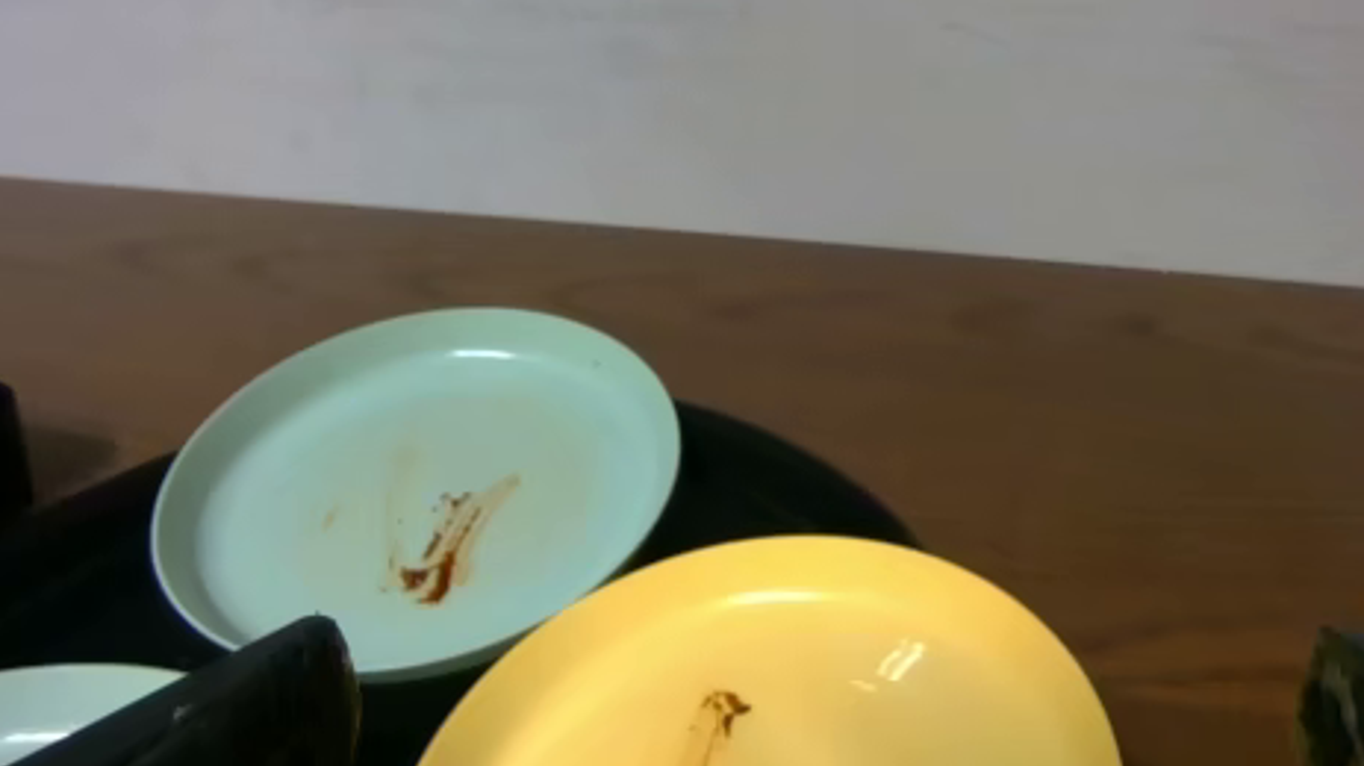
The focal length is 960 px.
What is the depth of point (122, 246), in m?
0.579
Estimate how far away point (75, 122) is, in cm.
66.4
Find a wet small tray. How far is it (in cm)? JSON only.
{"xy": [45, 599], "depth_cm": 32.5}
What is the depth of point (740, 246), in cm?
58.9
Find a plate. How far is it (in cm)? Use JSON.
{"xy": [419, 484], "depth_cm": 35.6}
